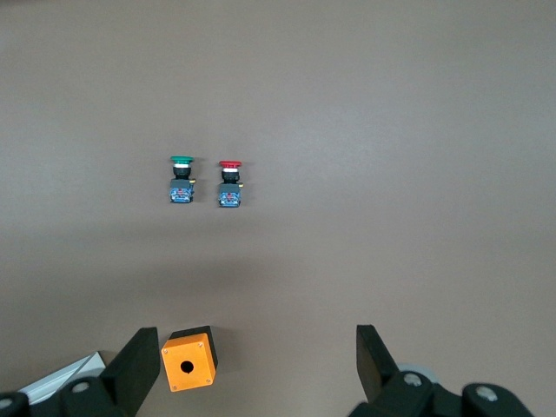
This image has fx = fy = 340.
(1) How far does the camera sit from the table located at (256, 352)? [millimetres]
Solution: 627 millimetres
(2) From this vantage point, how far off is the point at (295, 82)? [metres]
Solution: 0.579 metres
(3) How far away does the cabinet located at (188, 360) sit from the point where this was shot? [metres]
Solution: 0.559 metres
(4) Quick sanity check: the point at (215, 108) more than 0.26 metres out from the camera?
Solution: Yes
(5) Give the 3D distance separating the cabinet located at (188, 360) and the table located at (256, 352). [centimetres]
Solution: 12.9 centimetres
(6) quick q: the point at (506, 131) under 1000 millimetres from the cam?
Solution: Yes
